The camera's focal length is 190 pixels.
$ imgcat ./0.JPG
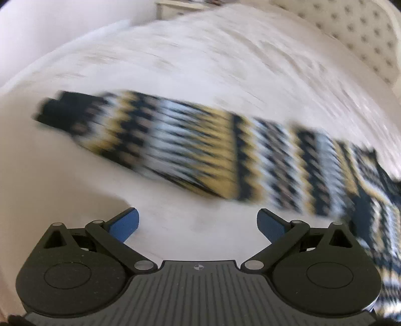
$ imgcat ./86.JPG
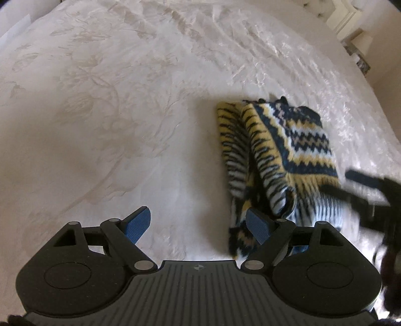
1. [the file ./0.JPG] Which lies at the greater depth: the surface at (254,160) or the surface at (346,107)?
the surface at (346,107)
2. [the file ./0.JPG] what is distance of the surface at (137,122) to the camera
19.2 cm
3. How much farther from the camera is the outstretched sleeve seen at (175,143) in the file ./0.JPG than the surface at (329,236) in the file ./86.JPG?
12.1 cm
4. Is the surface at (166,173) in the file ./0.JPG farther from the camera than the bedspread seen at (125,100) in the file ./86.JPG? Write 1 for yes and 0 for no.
0
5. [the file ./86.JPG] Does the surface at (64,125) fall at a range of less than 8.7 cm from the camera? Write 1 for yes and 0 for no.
0
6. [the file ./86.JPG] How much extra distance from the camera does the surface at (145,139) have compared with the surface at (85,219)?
5.3 cm
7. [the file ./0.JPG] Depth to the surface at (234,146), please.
21.3 cm
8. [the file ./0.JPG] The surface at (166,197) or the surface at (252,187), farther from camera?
the surface at (252,187)
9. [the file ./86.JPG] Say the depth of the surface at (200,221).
20.9 cm
